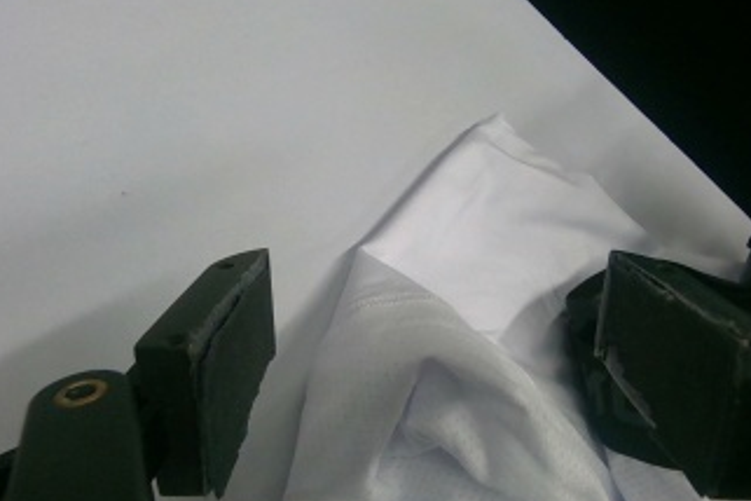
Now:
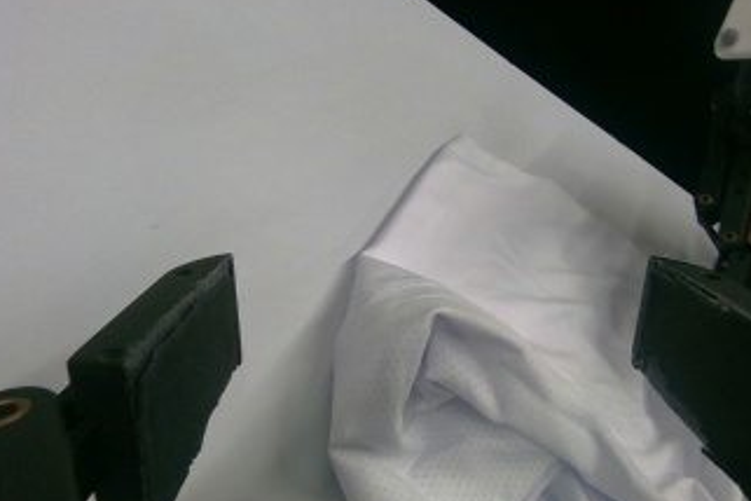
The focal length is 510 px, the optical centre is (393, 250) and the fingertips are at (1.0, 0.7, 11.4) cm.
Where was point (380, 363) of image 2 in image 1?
[360, 397]
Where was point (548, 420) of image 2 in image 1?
[545, 492]
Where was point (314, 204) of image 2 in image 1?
[315, 183]
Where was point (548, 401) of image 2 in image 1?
[549, 471]
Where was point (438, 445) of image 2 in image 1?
[417, 500]
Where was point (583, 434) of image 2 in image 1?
out of view
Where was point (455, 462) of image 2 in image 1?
out of view
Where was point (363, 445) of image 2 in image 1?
[326, 499]
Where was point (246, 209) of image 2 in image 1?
[238, 181]
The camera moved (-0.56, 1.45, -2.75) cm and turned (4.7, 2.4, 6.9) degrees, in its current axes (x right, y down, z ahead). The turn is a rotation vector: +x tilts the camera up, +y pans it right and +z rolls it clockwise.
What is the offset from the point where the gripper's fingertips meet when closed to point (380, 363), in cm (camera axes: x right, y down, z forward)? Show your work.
Match in image 1: (360, 397)
Lens distortion: small
Without the rotation = (360, 397) rotated by (-4.7, -2.4, -6.9) degrees = (358, 448)
Disparity in y = 448 - 363 = 85 px
Pixels from centre = 448 - 250 = 198 px
Depth = (focal length * move down - pixels from centre * move ahead) / disparity = (510 * 1.45 - 198 * (-2.75)) / 85 = (739.5 - (-544.5)) / 85 = 1284 / 85 = 15.1 cm
Right of the camera = (x - centre x) * depth / focal length = (380 - 393) * 15.1 / 510 = -0.4 cm
Down from the camera = (y - centre y) * depth / focal length = (363 - 250) * 15.1 / 510 = 3.3 cm
From the fingertips = (right, down, depth) - fingertips = (-0.4, 3.3, 15.1) - (1.0, 0.7, 11.4) = (-1.4, 2.6, 3.7) cm
Is that point where the fingertips would close? no
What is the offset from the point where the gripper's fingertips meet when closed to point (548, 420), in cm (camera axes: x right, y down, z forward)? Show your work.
Match in image 1: (545, 492)
Lens distortion: small
Without the rotation = (545, 492) rotated by (-4.7, -2.4, -6.9) degrees = (559, 522)
Disparity in y = 522 - 420 = 102 px
Pixels from centre = 522 - 250 = 272 px
Depth = (focal length * move down - pixels from centre * move ahead) / disparity = (510 * 1.45 - 272 * (-2.75)) / 102 = (739.5 - (-748)) / 102 = 1487.5 / 102 = 14.6 cm
Right of the camera = (x - centre x) * depth / focal length = (548 - 393) * 14.6 / 510 = 4.4 cm
Down from the camera = (y - centre y) * depth / focal length = (420 - 250) * 14.6 / 510 = 4.9 cm
From the fingertips = (right, down, depth) - fingertips = (4.4, 4.9, 14.6) - (1.0, 0.7, 11.4) = (3.4, 4.2, 3.2) cm
Is that point where the fingertips would close? no
